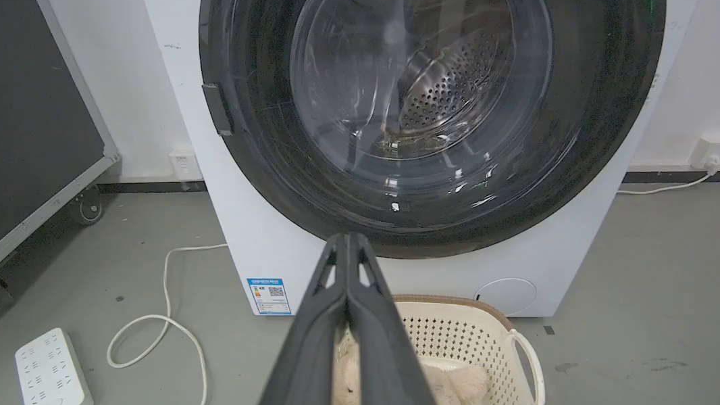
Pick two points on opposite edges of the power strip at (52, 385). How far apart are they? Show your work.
Physical size ~ 11.3 cm
Edges: (23, 397), (83, 374)
Size in pixels = sqrt((83 - 23)**2 + (397 - 374)**2) = 64 px
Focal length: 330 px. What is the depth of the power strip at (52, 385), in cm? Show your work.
Distance = focal length * physical size / size in pixels = 330 * 11.3 / 64 = 58.3 cm
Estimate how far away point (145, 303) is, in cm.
77.8
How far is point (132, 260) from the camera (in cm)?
90.7
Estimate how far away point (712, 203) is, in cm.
93.0
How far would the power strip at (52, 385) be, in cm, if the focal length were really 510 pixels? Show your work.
Distance = focal length * physical size / size in pixels = 510 * 11.3 / 64 = 90.0 cm
